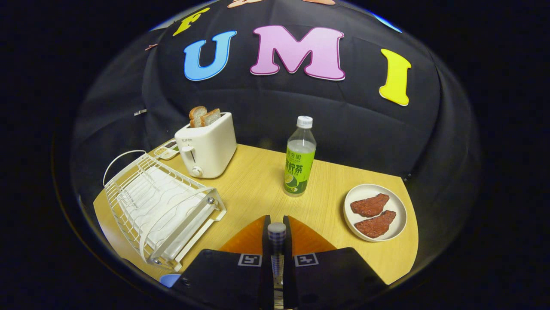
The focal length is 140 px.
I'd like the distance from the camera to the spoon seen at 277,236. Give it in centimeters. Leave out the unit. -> 9.4
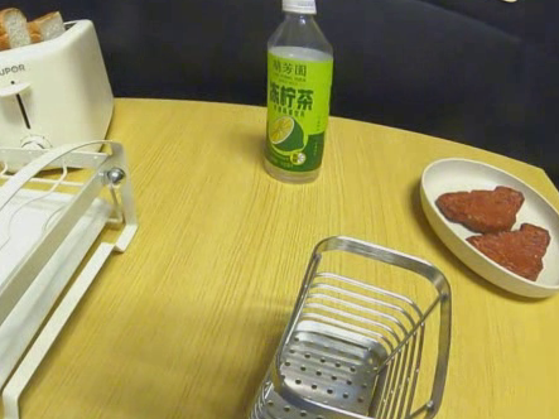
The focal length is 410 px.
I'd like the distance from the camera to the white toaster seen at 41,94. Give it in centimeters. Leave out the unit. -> 34.2
